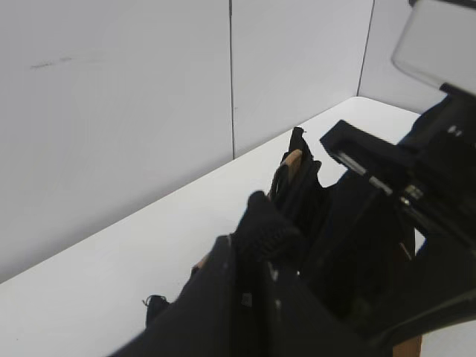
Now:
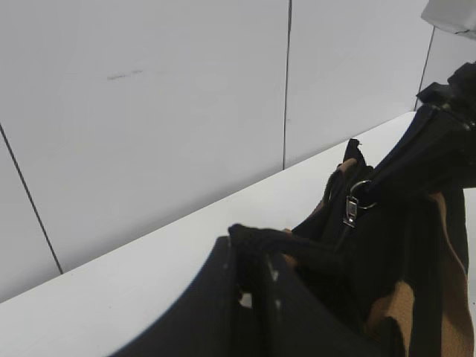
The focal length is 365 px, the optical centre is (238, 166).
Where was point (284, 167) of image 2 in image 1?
[234, 156]
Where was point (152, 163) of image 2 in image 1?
[91, 160]
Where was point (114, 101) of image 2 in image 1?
[42, 93]
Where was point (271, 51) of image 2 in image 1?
[215, 37]
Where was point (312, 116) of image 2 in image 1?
[259, 103]
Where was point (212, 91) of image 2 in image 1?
[153, 80]
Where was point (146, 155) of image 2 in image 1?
[84, 151]
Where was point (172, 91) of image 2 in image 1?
[108, 80]
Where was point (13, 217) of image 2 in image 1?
out of view
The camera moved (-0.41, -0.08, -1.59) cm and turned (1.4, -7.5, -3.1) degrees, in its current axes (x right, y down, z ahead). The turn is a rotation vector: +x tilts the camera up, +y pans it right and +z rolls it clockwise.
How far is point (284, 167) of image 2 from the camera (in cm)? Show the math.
Match in image 1: (234, 156)
Lens distortion: small
Without the rotation = (234, 156) rotated by (-1.4, 7.5, 3.1) degrees = (282, 166)
Disparity in x = 282 - 284 = -2 px, too small to triangulate
Depth by eye ≈ 61.2 cm
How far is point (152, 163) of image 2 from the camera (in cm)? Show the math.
Match in image 1: (91, 160)
Lens distortion: small
Without the rotation = (91, 160) rotated by (-1.4, 7.5, 3.1) degrees = (144, 163)
Disparity in x = 144 - 152 = -8 px, too small to triangulate
Depth by eye ≈ 45.1 cm
